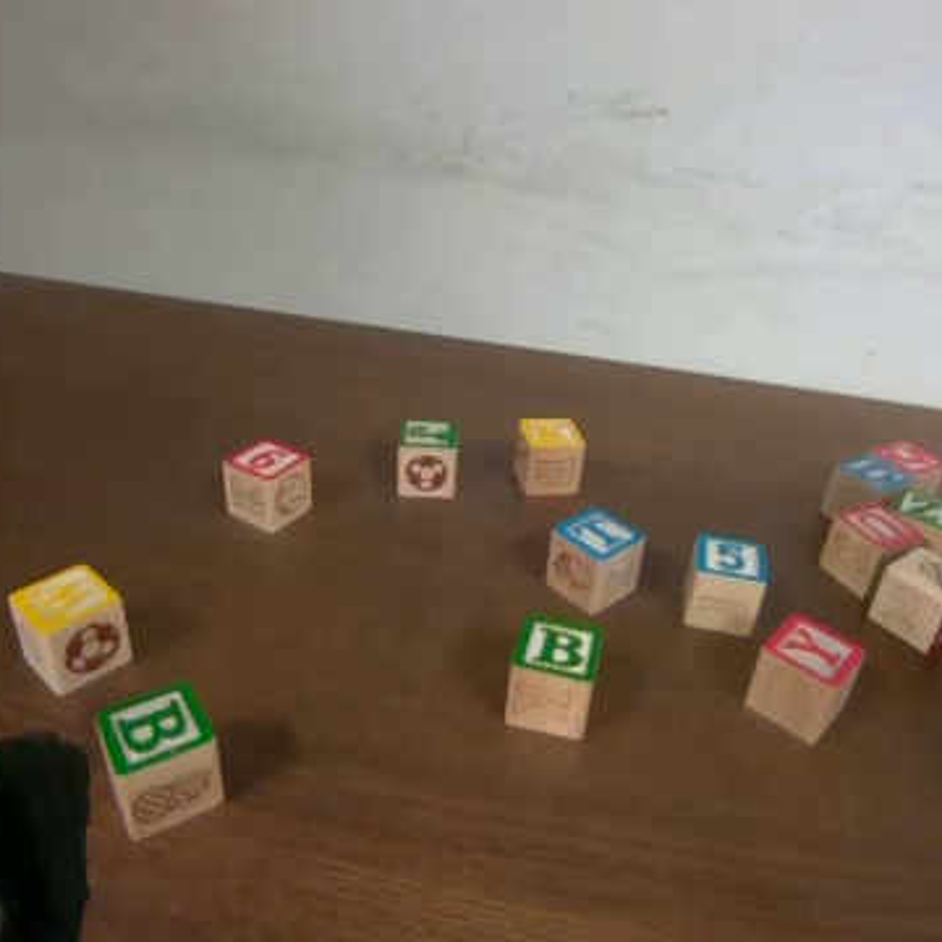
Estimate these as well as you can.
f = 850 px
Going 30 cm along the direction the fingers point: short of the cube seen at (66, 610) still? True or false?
False.
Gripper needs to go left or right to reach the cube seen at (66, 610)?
Going by the photo, left.
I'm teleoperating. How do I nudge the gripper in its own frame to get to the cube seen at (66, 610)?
The hand-frame displacement from the fingertips to the cube seen at (66, 610) is 16.1 cm left, 11.0 cm down and 18.5 cm forward.
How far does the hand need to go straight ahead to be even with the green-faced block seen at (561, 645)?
Something like 18.5 cm.
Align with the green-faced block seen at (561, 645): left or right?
Confirmed: right.
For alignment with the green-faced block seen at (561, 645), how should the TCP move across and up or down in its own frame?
It's 2.1 cm right and 12.5 cm down in the gripper's frame.
